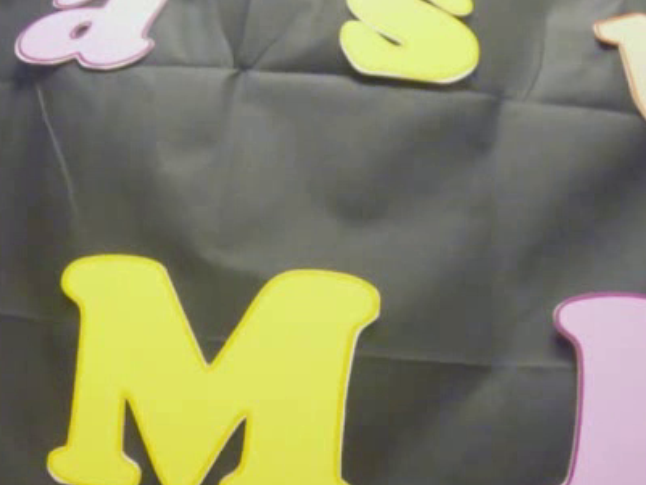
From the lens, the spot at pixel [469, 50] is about 65.1 centimeters away.
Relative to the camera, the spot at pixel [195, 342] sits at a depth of 51.1 centimeters.
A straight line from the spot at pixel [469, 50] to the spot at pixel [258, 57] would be 28.4 centimeters long.
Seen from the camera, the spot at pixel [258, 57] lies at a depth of 63.8 centimeters.
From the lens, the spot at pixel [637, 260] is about 54.0 centimeters away.
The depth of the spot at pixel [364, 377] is 50.8 centimeters.
